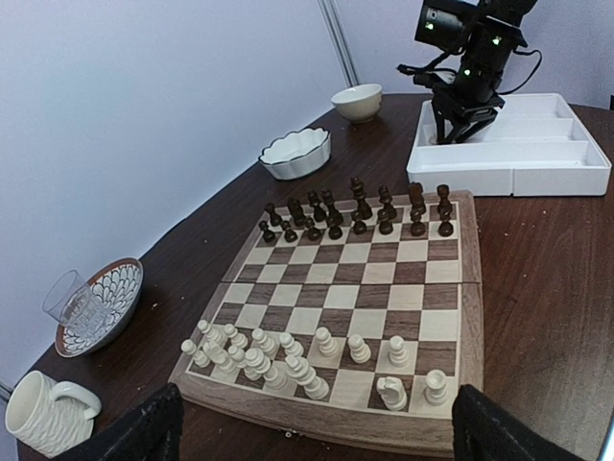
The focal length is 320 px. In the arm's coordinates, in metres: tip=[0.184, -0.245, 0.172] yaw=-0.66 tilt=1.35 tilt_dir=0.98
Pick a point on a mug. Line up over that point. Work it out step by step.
Mug: pixel (64, 412)
Spot straight below the gripper: below the picture
Offset right in the picture ≈ -0.342 m
Offset up in the picture ≈ 0.038 m
Picture right, in the arm's axes = (cos(yaw), sin(yaw)) = (cos(-0.66), sin(-0.66)) = (0.790, -0.613)
Picture up, in the arm's axes = (-sin(yaw), cos(yaw)) = (0.613, 0.790)
Move = offset right × picture right + offset up × picture up = -0.342 × (0.790, -0.613) + 0.038 × (0.613, 0.790) = (-0.247, 0.240) m
Target = tip + move = (0.184, -0.245) + (-0.247, 0.240) = (-0.063, -0.005) m
Distance to move = √((-0.247)² + 0.240²) = 0.344 m
Lined up before moving (within 0.02 m)? 0.344 ≥ 0.02, so no
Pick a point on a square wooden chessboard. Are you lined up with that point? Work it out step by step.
Square wooden chessboard: pixel (374, 285)
Spot straight below the gripper: below the picture
Offset right in the picture ≈ 0.012 m
Offset up in the picture ≈ 0.169 m
Picture right, in the arm's axes = (cos(yaw), sin(yaw)) = (cos(-0.66), sin(-0.66)) = (0.790, -0.613)
Picture up, in the arm's axes = (-sin(yaw), cos(yaw)) = (0.613, 0.790)
Move = offset right × picture right + offset up × picture up = 0.012 × (0.790, -0.613) + 0.169 × (0.613, 0.790) = (0.113, 0.126) m
Target = tip + move = (0.184, -0.245) + (0.113, 0.126) = (0.297, -0.119) m
Distance to move = √(0.113² + 0.126²) = 0.169 m
Lined up (within 0.02 m)? 0.169 ≥ 0.02, so no
